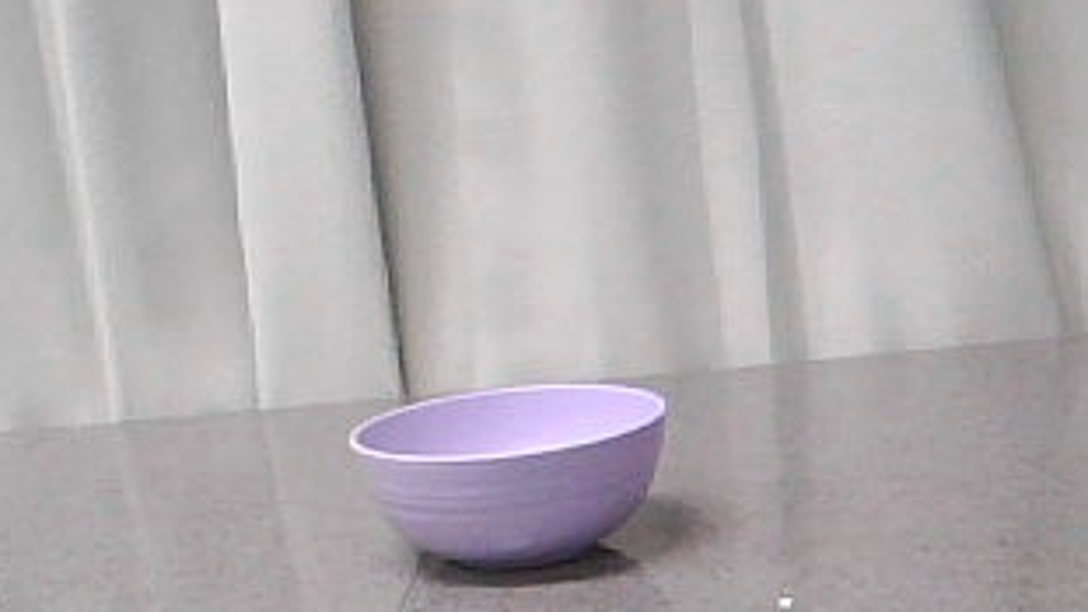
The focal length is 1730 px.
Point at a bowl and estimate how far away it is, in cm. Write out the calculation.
Pixel: (509, 477)
Endpoints: (373, 491), (655, 463)
Size in the image = √((655 − 373)² + (491 − 463)²) = 283 px
Physical size ≈ 11.4 cm
Depth = focal length × physical size / size in the image = 1730 × 11.4 / 283 = 69.7 cm
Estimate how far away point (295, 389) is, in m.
1.12
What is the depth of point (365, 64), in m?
1.07
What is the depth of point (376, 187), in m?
1.09
